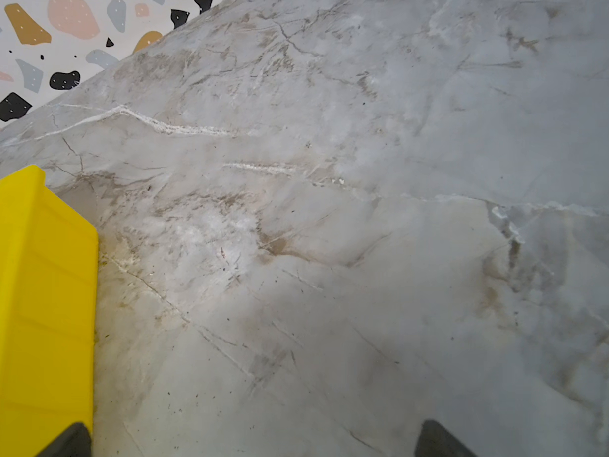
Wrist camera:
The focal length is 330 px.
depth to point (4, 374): 14.7 centimeters
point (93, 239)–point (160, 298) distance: 9.5 centimeters
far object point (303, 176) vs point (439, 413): point (303, 176)
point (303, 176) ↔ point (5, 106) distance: 51.4 centimeters
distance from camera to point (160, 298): 23.3 centimeters
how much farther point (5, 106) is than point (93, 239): 18.6 centimeters
